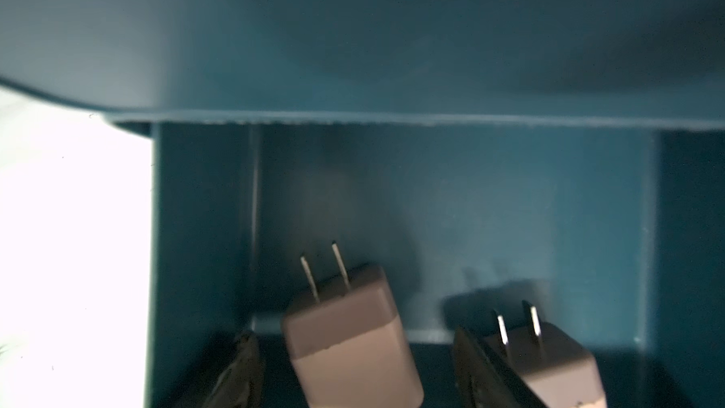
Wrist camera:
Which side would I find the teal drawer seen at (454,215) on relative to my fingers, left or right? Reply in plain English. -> The teal drawer seen at (454,215) is positioned to the gripper's right.
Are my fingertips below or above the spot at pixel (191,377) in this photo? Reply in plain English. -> The fingertips appear above the spot at pixel (191,377) in the photo.
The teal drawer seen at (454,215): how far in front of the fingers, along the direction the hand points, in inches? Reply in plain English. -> The forward distance from the fingertips along the approach axis to the teal drawer seen at (454,215) is 1.6 in.
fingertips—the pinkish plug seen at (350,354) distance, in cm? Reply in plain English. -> The Euclidean distance from the gripper fingertips to the pinkish plug seen at (350,354) is 0.5 cm.
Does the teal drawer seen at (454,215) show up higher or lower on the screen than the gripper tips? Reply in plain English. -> The teal drawer seen at (454,215) is higher in the image.
